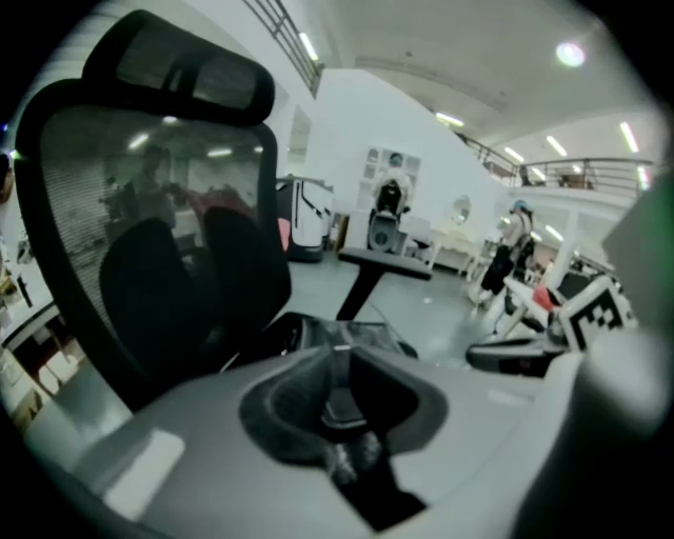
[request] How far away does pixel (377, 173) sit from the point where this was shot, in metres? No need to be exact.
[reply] 2.39 m.
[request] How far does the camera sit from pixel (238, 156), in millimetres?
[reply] Approximately 262 mm.
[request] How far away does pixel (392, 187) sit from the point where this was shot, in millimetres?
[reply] It's roughly 1690 mm from the lens.
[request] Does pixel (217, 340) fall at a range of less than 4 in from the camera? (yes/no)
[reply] No
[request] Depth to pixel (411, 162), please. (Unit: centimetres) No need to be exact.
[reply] Estimated at 226 cm.
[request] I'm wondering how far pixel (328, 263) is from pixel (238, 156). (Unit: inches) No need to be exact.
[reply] About 77 in.
